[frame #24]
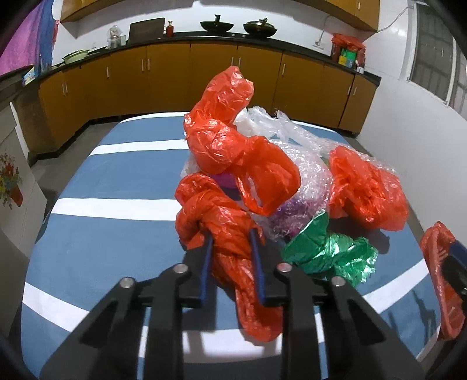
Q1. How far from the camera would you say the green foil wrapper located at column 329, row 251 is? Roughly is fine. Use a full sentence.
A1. The distance between the camera and the green foil wrapper located at column 329, row 251 comes out to 124 mm.

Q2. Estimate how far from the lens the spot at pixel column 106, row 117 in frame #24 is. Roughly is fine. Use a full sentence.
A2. The spot at pixel column 106, row 117 in frame #24 appears at a camera distance of 1428 mm.

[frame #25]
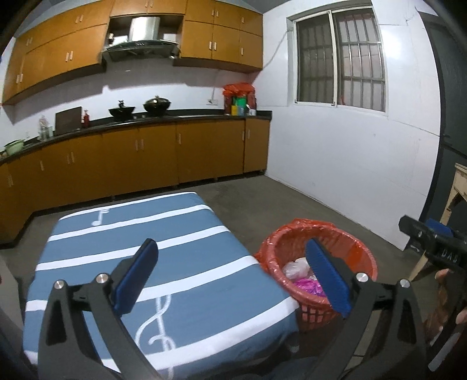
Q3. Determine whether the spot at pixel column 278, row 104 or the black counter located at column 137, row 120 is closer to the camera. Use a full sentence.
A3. Between the spot at pixel column 278, row 104 and the black counter located at column 137, row 120, the one closer to the camera is the black counter located at column 137, row 120.

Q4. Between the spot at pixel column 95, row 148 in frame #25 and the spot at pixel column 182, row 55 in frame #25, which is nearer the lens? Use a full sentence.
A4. Of the spot at pixel column 182, row 55 in frame #25 and the spot at pixel column 95, row 148 in frame #25, nearest the camera position is the spot at pixel column 95, row 148 in frame #25.

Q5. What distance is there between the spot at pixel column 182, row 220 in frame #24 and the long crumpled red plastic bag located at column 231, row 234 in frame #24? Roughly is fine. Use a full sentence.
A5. A string stretched from the spot at pixel column 182, row 220 in frame #24 to the long crumpled red plastic bag located at column 231, row 234 in frame #24 would measure 42 mm.

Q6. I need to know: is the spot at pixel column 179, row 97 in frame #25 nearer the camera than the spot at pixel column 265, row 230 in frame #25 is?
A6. No

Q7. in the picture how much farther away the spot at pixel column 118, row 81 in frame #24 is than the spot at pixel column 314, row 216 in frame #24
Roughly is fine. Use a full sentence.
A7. The distance from the camera to the spot at pixel column 118, row 81 in frame #24 exceeds that to the spot at pixel column 314, row 216 in frame #24 by 1026 mm.

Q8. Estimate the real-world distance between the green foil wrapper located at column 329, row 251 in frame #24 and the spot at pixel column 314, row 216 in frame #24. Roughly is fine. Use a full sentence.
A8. The real-world distance between the green foil wrapper located at column 329, row 251 in frame #24 and the spot at pixel column 314, row 216 in frame #24 is approximately 34 mm.

